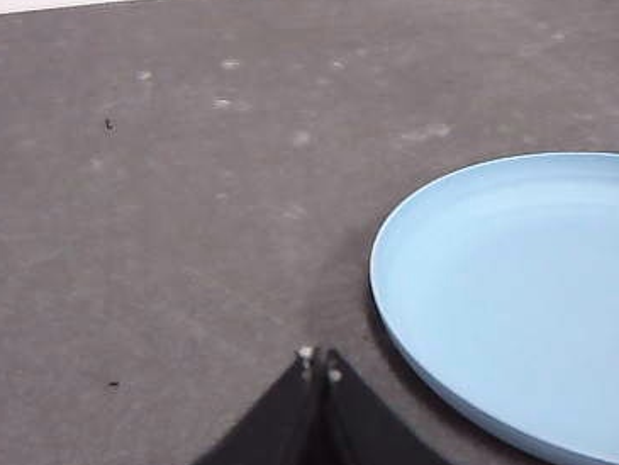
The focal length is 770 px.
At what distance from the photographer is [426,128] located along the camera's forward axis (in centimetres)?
48.1

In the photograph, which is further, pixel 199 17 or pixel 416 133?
pixel 199 17

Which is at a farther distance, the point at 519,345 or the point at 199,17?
the point at 199,17

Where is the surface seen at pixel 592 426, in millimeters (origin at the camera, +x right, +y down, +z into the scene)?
(98, 67, 267)

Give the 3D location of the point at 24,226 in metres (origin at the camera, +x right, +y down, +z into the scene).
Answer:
(-0.147, -0.003, 0.400)

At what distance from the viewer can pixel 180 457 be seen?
267mm

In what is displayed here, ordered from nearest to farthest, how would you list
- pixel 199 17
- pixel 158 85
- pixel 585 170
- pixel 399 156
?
pixel 585 170 → pixel 399 156 → pixel 158 85 → pixel 199 17

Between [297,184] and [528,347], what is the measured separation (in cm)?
17.2

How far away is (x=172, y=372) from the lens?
0.303 m

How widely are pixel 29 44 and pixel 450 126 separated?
0.369 metres

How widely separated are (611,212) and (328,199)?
0.467 feet

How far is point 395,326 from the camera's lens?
11.79 inches

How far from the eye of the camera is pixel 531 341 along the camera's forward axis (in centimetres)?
30.5

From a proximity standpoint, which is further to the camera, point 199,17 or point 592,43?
point 199,17

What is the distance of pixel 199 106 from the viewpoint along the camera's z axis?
1.714 feet

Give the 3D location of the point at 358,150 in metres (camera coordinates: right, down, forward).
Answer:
(0.029, -0.049, 0.459)

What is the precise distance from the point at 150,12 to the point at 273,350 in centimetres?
48.0

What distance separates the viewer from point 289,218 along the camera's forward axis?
39.6cm

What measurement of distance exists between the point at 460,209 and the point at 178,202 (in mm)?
151

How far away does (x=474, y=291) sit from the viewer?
0.331 metres

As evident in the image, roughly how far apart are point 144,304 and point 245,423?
247 mm

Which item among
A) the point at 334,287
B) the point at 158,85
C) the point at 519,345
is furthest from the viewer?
the point at 158,85

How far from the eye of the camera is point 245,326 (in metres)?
0.325
